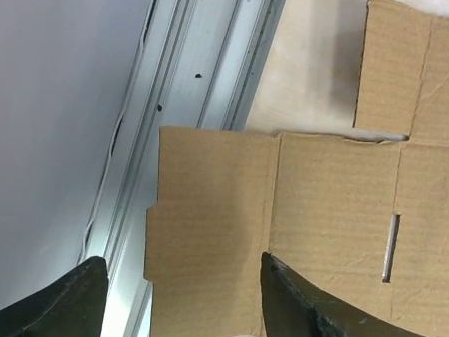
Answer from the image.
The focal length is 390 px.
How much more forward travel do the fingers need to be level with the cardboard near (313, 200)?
about 29 millimetres
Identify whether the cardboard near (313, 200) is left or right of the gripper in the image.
right
